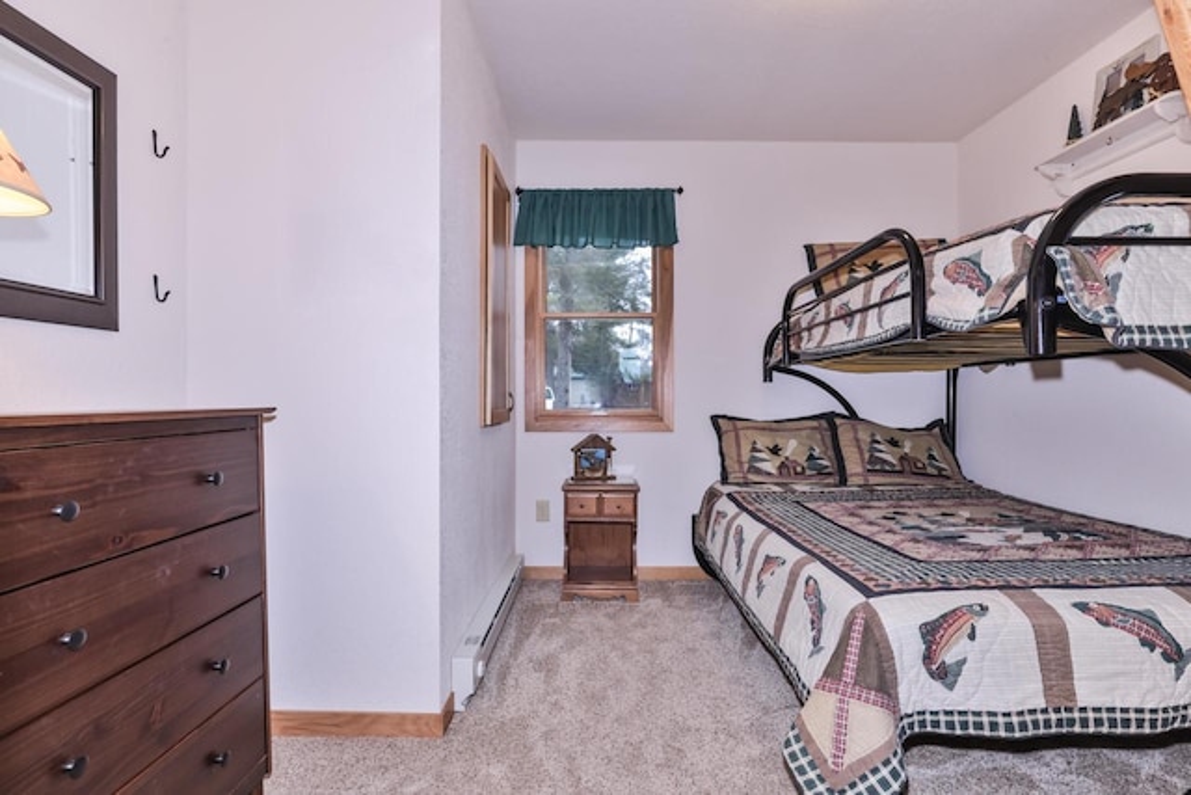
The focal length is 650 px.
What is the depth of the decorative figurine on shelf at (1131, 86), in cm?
237.5
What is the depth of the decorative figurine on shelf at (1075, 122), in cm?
268.3
